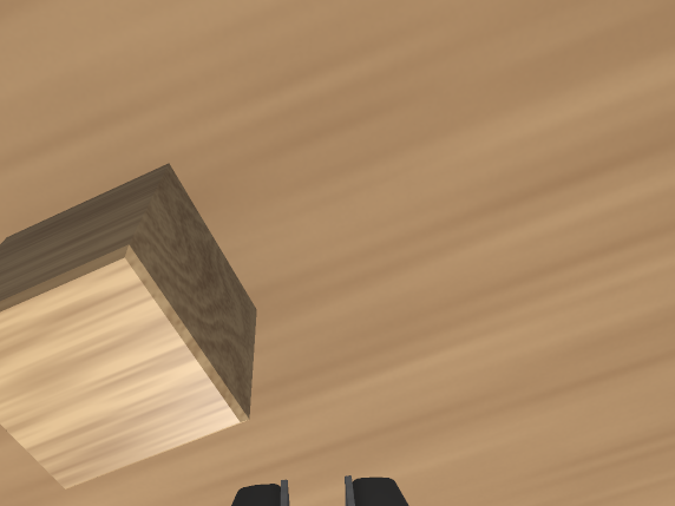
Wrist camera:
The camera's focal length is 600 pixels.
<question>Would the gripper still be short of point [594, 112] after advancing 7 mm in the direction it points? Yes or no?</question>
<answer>Yes.</answer>
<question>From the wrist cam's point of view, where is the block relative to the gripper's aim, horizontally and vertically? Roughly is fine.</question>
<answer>22 mm to the left and 36 mm up in the tool frame.</answer>
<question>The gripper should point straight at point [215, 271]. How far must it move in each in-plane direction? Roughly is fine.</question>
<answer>Adjust 13 mm to the left and 33 mm up.</answer>
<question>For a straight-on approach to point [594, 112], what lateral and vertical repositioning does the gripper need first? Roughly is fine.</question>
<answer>Translate 38 mm to the right and 51 mm up.</answer>
